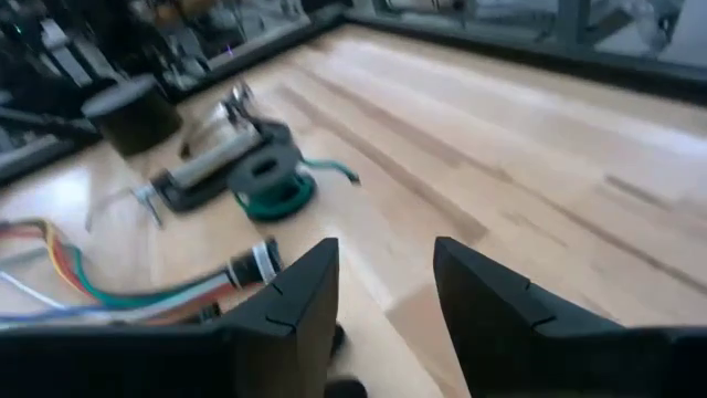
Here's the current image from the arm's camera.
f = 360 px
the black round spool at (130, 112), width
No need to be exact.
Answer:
I'd estimate 9 centimetres.
